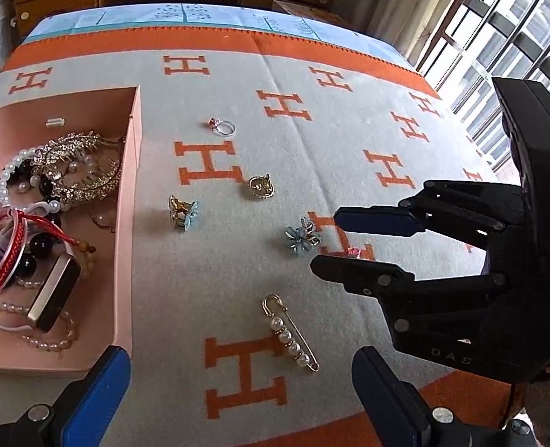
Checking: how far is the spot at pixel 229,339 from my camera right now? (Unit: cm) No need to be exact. 16 cm
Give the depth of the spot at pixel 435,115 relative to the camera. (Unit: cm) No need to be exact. 41 cm
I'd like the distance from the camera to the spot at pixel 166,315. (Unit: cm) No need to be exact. 16 cm
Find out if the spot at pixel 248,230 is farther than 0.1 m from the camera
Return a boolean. true
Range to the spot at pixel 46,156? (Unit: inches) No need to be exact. 6 in
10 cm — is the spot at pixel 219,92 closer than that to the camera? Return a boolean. false
